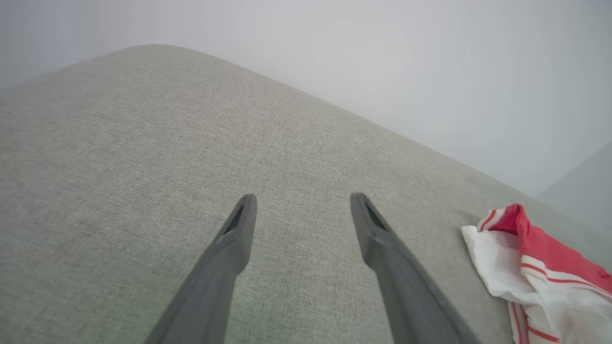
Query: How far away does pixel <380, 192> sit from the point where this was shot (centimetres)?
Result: around 24.3 centimetres
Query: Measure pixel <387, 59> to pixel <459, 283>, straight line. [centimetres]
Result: around 44.7 centimetres
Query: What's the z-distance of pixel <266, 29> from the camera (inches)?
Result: around 19.1 inches
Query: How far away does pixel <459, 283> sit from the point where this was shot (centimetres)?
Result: around 19.3 centimetres
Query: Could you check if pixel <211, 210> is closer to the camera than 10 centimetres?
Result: no
